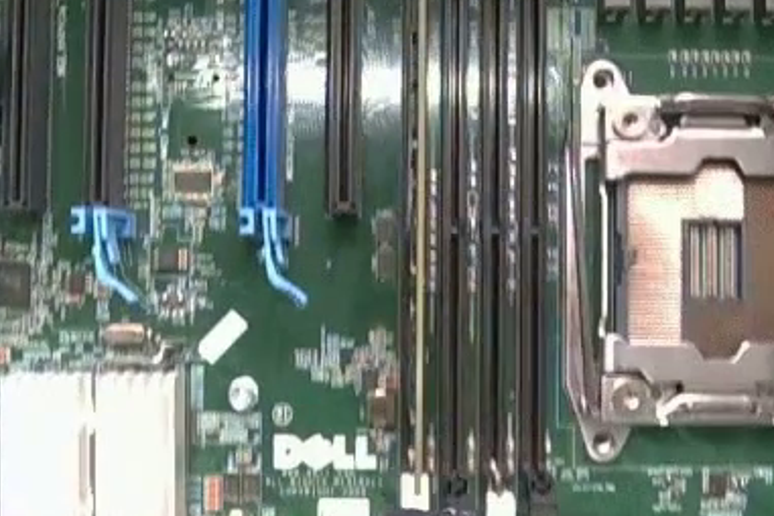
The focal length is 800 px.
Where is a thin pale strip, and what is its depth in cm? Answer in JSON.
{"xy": [421, 202], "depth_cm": 20.5}
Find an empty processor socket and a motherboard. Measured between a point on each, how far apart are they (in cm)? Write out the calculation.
Empty processor socket: at (722, 263), depth ≈ 20.6 cm
Motherboard: at (226, 384), depth ≈ 20.7 cm
Gap across the image ≈ 13.2 cm
Depth gap = 20.7 - 20.6 = 0.1 cm
Distance = √(gap across the image² + depth gap²) = √(13.2² + 0.1²) = 13.2 cm
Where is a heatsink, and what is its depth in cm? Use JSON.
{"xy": [86, 454], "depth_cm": 19.7}
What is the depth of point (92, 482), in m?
0.198
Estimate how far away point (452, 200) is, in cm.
20.6
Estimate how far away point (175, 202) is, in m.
0.208
